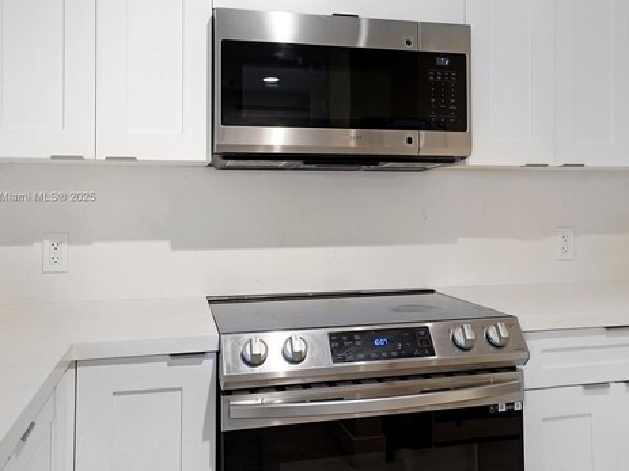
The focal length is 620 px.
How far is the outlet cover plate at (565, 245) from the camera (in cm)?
242.6
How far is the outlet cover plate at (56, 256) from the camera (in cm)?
198.0
